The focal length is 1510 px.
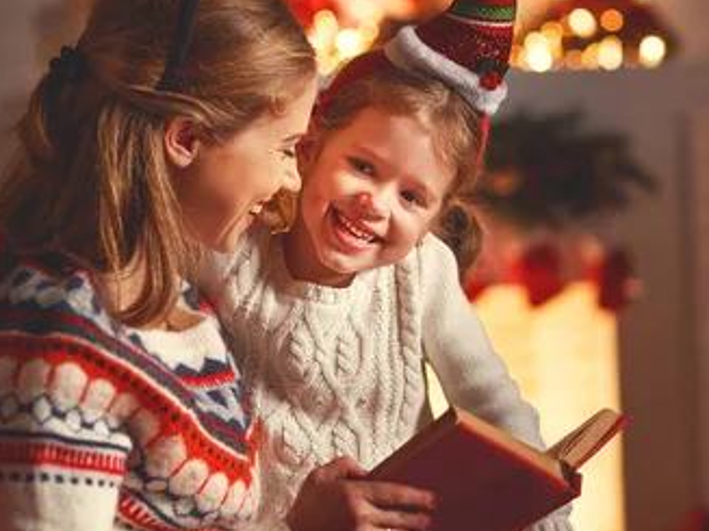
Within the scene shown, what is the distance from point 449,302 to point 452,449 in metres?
0.50

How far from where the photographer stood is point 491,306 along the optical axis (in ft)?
11.8

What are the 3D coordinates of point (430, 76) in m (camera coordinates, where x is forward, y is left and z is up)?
(1.64, -0.08, 0.20)

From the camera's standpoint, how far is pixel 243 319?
1.64 metres

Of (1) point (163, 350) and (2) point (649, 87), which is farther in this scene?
(2) point (649, 87)

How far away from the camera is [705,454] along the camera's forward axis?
4018 mm

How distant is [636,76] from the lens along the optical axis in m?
3.74

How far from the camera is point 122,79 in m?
1.38

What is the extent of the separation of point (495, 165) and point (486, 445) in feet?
7.66

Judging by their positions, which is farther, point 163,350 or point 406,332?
point 406,332

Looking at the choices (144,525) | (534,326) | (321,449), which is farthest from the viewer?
(534,326)

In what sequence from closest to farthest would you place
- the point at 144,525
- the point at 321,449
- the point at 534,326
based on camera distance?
the point at 144,525
the point at 321,449
the point at 534,326

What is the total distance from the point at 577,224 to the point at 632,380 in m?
0.46

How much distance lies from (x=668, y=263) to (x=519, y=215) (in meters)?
0.53

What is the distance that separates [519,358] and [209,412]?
2249mm

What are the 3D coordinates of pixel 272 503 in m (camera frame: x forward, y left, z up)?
(1.60, 0.09, -0.25)

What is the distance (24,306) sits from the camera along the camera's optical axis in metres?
1.33

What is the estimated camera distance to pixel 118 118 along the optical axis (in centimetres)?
138

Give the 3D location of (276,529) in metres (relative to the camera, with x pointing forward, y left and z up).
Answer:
(1.35, 0.07, -0.23)

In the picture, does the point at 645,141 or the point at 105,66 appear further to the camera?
the point at 645,141

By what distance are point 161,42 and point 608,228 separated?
8.33ft

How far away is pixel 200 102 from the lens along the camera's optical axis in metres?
1.38

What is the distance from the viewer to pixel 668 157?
12.5 feet
